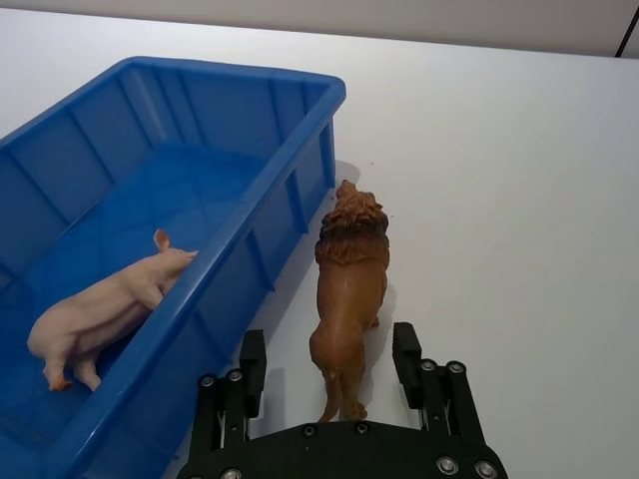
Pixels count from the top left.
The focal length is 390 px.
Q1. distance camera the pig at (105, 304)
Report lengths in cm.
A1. about 19.7 cm

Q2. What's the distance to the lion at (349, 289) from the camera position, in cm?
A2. about 17.0 cm

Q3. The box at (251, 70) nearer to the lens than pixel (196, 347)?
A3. no

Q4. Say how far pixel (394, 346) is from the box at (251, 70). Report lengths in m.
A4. about 0.201 m

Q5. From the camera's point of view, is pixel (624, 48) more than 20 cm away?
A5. yes

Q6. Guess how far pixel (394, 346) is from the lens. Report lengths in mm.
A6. about 171 mm

